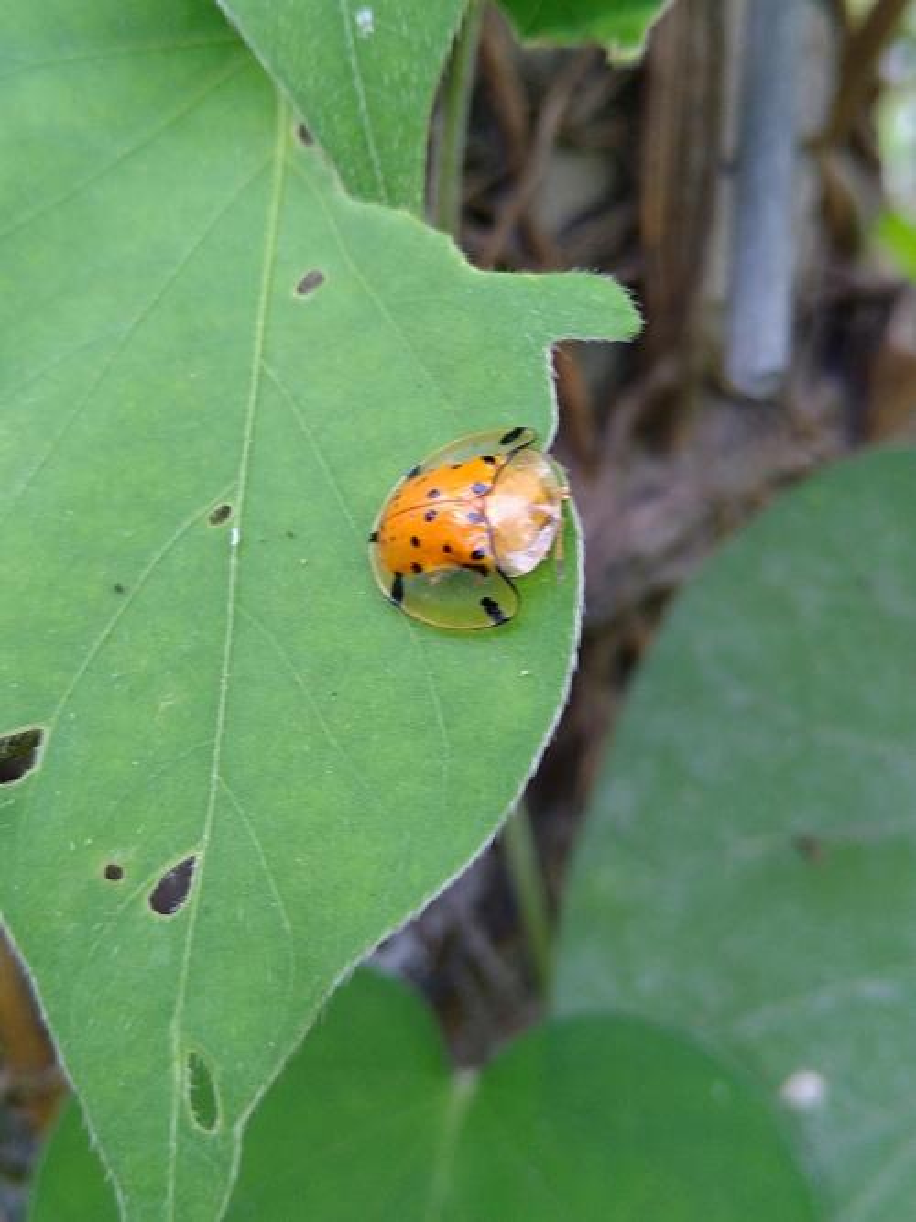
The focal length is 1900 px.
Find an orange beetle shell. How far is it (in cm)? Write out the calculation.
Position in the image: (468, 530)
Edges: (402, 609), (534, 433)
Size in pixels = sqrt((534 - 402)**2 + (609 - 433)**2) = 220 px
Real size ~ 1.2 cm
Depth = focal length * real size / size in pixels = 1900 * 1.2 / 220 = 10.4 cm
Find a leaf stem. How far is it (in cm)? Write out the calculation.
Position in the image: (530, 893)
Edges: (519, 803), (546, 995)
Size in pixels = sqrt((546 - 519)**2 + (995 - 803)**2) = 194 px
Real size ~ 1.6 cm
Depth = focal length * real size / size in pixels = 1900 * 1.6 / 194 = 15.7 cm
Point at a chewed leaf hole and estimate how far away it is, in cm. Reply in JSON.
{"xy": [202, 1092], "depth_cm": 9.5}
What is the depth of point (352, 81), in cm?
9.9
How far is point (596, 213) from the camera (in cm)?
15.0
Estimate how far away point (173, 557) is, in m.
0.10
